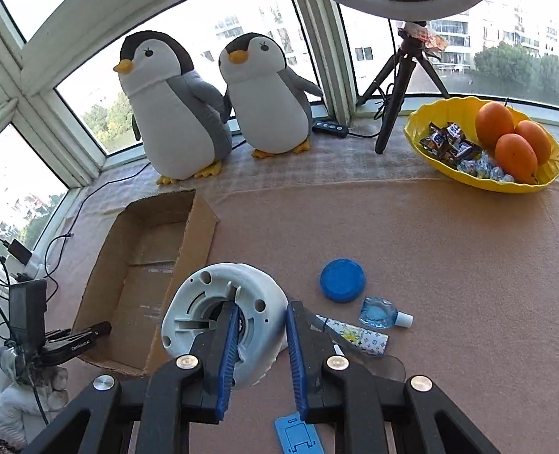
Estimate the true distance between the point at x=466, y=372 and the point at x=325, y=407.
about 24.5 cm

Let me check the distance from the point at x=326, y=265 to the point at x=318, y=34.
about 34.5 cm

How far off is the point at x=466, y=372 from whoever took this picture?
about 20.2 cm

